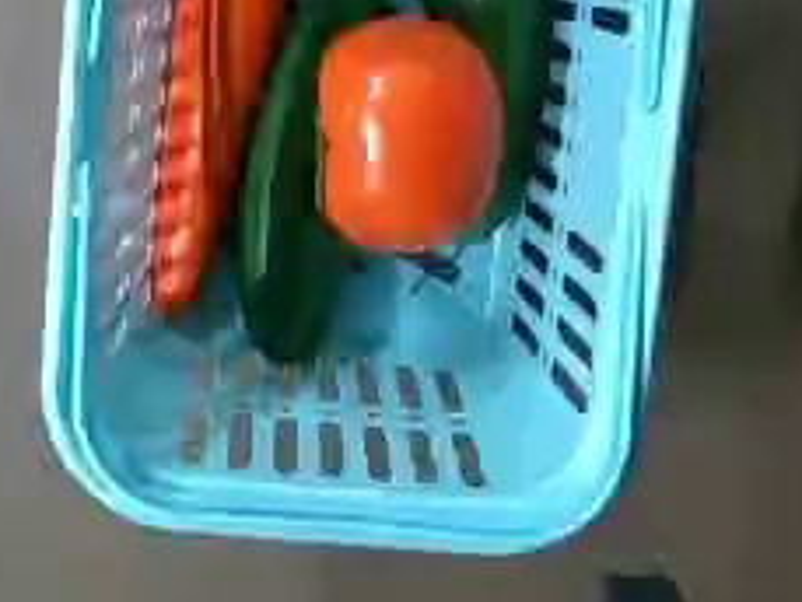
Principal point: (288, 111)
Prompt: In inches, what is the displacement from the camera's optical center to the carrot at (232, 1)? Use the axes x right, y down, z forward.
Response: -0.9, -1.7, 21.2

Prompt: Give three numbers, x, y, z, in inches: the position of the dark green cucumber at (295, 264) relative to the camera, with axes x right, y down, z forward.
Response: 0.1, 2.4, 21.6

